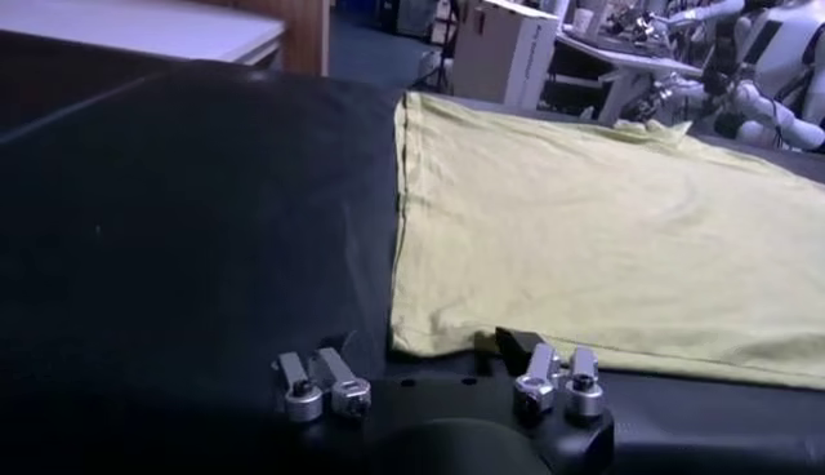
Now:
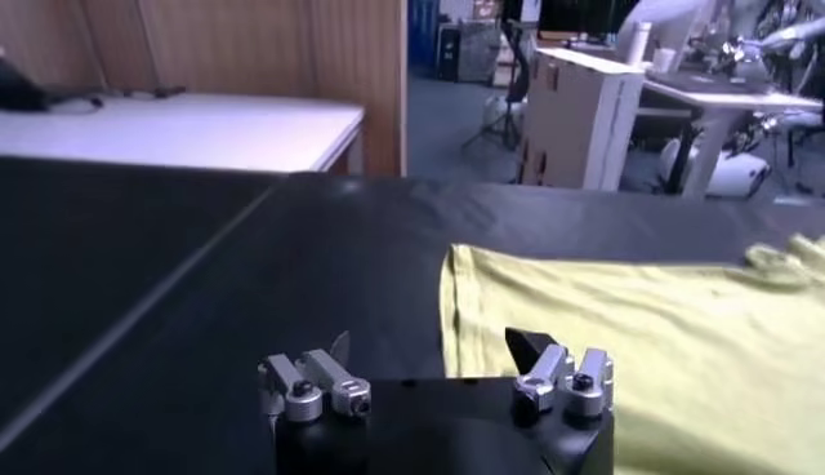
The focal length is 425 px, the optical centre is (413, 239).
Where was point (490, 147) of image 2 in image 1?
hidden
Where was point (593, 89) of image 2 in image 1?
[513, 30]
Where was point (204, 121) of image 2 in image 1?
[101, 8]
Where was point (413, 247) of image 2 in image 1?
[313, 122]
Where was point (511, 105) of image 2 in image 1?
[444, 60]
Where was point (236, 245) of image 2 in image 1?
[131, 105]
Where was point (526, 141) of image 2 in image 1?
[452, 86]
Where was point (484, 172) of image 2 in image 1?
hidden
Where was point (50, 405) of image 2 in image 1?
out of view
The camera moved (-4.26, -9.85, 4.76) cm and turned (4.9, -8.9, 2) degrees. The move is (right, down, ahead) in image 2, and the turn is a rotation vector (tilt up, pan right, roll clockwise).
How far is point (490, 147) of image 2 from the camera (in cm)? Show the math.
In image 1: hidden, so can't triangulate
Depth by eye ≈ 334.1 cm
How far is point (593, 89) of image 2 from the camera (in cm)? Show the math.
In image 1: (513, 30)
Lens distortion: small
With the camera's turn undone = (513, 30) rotated by (-4.9, 8.9, -2) degrees = (574, 60)
Disparity in y = 60 - 89 = -29 px
Pixels from centre = 60 - 239 = -179 px
Depth = (focal length * move down - pixels from centre * move ahead) / disparity = (425 * (-9.85) - (-179) * 4.76) / (-29) = (-4186.25 - (-852.04)) / (-29) = -3334.21 / (-29) = 115.0 cm
